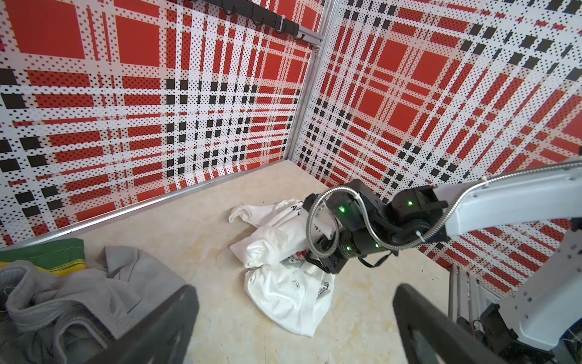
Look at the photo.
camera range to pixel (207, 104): 557 mm
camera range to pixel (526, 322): 324 mm
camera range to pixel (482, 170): 588 mm
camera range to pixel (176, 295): 82 mm
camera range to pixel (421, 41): 594 mm
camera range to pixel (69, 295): 225 mm
